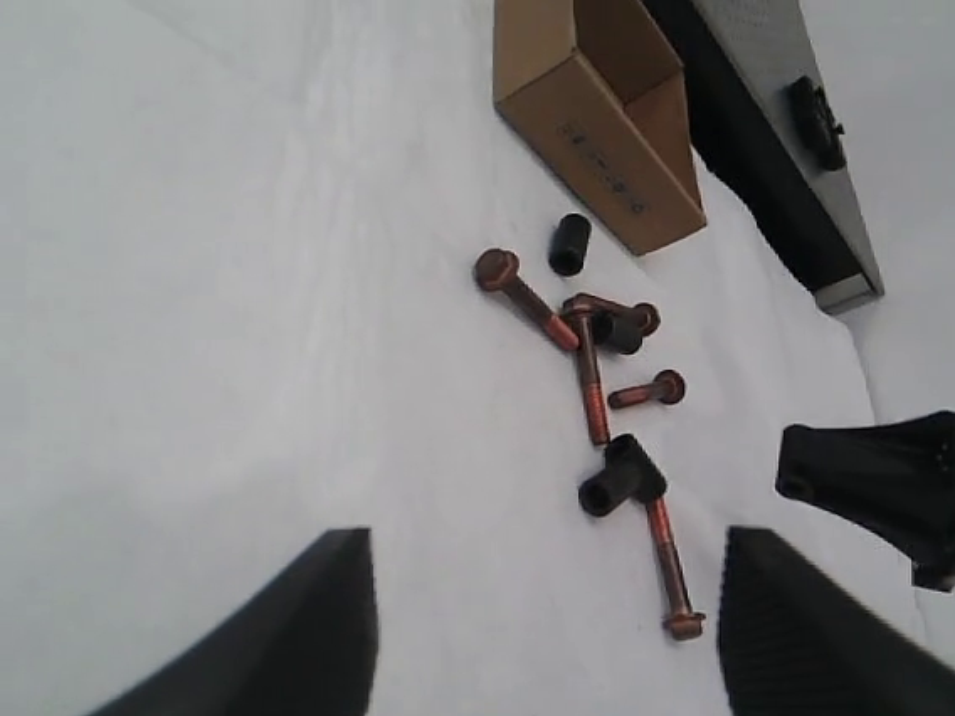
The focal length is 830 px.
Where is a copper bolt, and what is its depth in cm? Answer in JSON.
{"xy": [681, 622], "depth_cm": 39.0}
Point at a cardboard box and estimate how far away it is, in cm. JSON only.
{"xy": [589, 76], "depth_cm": 40.8}
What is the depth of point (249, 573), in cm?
21.9
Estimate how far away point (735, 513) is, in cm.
51.4
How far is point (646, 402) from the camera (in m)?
0.461
